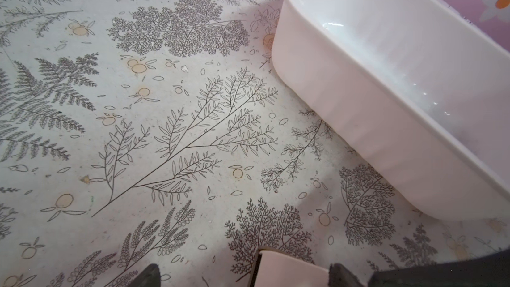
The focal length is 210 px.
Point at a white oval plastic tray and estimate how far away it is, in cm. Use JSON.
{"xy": [375, 128], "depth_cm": 15.2}
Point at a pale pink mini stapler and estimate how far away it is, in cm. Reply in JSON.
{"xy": [292, 283], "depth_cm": 10.4}
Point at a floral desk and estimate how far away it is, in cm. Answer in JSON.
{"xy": [183, 122], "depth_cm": 16.4}
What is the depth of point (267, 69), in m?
0.209
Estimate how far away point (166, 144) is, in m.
0.153
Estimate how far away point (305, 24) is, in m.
0.141
